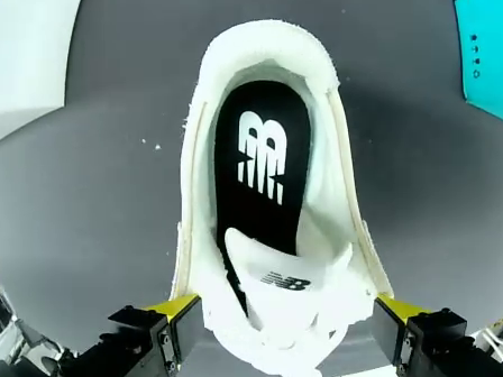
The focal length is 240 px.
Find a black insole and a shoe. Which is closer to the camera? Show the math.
Black insole: at (263, 119), depth ≈ 13.0 cm
Shoe: at (283, 214), depth ≈ 15.8 cm
Compare the depths: 13.0 < 15.8
Closer: black insole
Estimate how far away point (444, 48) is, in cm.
15.5
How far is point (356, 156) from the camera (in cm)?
18.9
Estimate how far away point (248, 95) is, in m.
0.123
